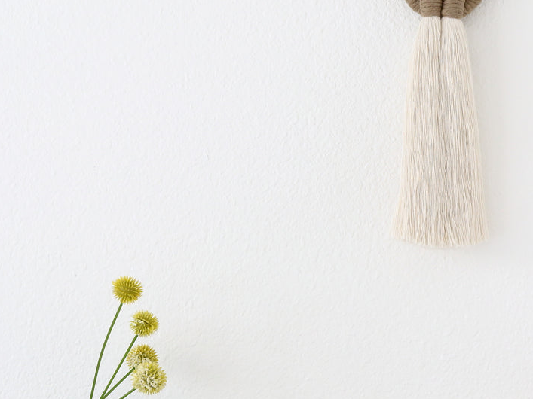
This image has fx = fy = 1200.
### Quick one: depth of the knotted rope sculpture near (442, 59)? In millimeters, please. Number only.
1169

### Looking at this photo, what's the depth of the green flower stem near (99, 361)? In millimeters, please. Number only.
1107

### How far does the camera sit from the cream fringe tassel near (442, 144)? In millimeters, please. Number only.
1165

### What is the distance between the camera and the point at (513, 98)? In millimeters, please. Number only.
1208

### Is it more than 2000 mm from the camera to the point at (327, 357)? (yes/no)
no

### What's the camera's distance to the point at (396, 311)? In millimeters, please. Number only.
1195

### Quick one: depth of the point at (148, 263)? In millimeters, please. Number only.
1187

